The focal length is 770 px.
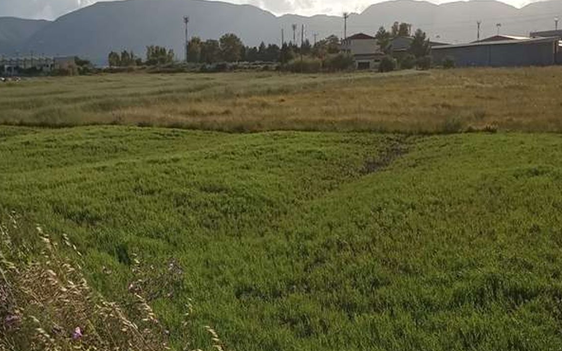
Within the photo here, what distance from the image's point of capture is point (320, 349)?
19.7ft

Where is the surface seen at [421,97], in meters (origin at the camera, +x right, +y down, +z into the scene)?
(7.14, -4.00, 40.46)

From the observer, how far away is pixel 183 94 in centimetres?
4850

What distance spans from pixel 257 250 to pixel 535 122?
17984 mm

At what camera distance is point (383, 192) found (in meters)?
13.1

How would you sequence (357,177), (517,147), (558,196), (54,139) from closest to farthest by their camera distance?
(558,196) → (357,177) → (517,147) → (54,139)

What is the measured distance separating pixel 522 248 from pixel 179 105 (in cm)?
3069

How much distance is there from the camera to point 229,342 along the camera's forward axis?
6131 mm

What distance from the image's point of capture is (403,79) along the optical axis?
214ft

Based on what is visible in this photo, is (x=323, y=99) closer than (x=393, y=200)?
No

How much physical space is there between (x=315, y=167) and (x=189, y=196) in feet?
16.1

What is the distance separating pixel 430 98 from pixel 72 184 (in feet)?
92.6

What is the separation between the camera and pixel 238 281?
7.97 meters

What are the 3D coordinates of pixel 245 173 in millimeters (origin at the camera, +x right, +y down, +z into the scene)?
(-706, -50, 15464)

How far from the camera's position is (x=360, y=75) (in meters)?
80.4

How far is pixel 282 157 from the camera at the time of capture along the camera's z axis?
1832cm

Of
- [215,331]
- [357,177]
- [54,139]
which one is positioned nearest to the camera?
[215,331]

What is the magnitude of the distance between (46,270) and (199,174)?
429 inches

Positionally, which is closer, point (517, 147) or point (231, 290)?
point (231, 290)

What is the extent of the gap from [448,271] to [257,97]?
121 feet

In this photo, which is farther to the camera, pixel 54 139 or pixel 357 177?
pixel 54 139

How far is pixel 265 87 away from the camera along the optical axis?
5630cm

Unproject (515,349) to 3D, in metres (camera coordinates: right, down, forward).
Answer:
(1.74, 1.30, 5.97)
